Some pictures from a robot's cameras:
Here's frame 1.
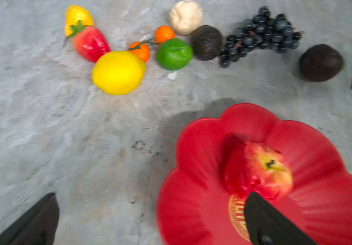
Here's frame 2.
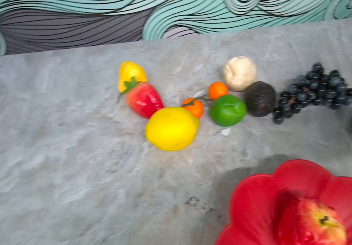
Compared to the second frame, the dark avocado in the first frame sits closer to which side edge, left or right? Left.
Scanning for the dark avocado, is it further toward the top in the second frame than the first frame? No.
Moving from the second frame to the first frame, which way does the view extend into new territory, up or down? Down.
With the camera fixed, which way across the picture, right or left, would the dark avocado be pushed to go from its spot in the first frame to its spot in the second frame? Right.
